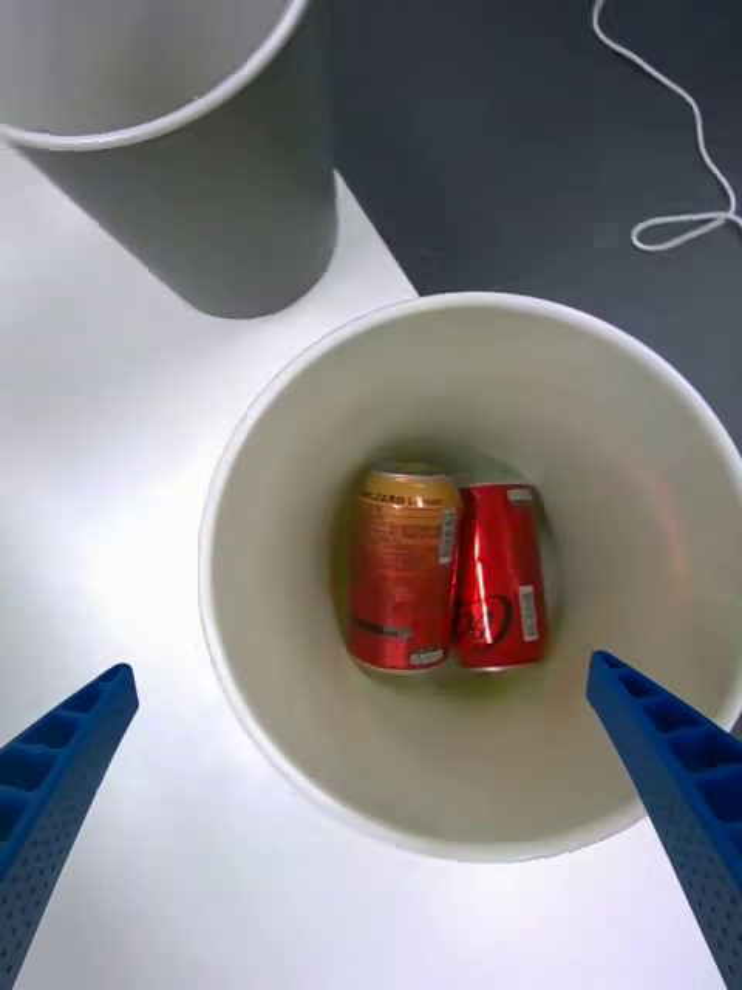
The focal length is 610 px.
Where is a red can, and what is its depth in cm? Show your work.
Location: (498, 574)
Edge pixels: (500, 483), (500, 669)
Size in the image = 669 - 483 = 186 px
Real size ≈ 11.7 cm
Distance = focal length × real size / size in the image = 610 × 11.7 / 186 = 38.4 cm
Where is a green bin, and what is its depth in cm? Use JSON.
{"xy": [619, 449], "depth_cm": 28.4}
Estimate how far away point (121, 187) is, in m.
0.31
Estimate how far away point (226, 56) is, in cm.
41.4
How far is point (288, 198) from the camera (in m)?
0.38
